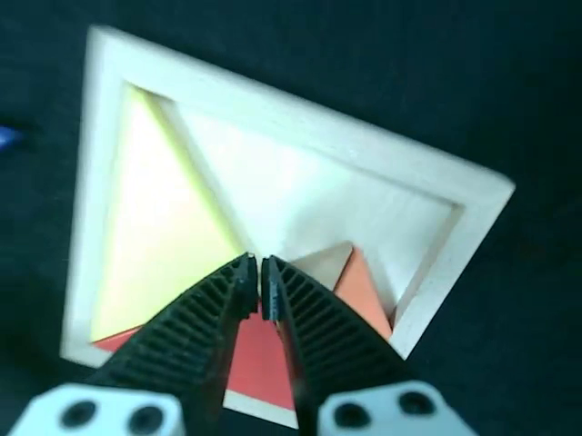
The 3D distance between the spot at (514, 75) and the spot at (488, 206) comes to 3.8 cm.
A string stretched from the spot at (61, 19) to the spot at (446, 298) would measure 14.7 cm.
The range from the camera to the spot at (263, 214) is 13.5 cm.
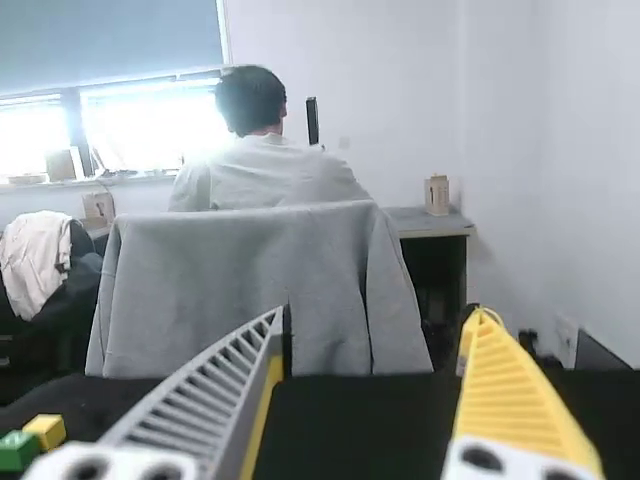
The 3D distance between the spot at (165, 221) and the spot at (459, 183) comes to 206.2 cm.
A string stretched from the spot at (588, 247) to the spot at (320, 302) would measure 115.9 cm.
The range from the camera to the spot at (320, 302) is 64.7 cm.
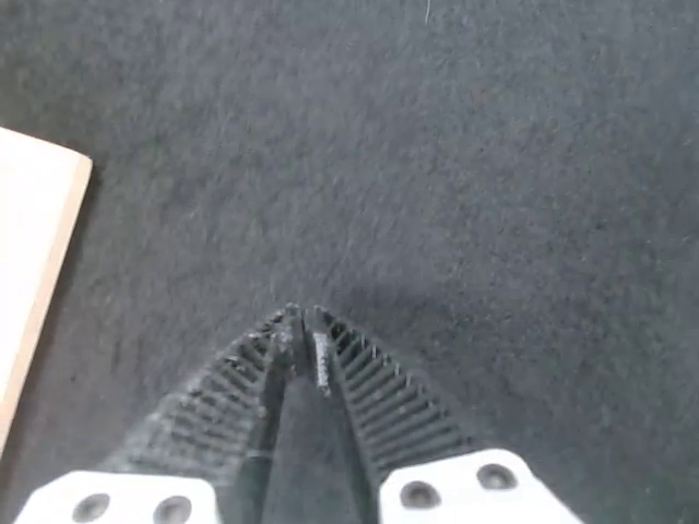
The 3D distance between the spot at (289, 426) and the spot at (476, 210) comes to 8.1 cm.
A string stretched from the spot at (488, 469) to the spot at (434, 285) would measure 6.9 cm.
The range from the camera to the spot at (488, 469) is 7.8 cm.
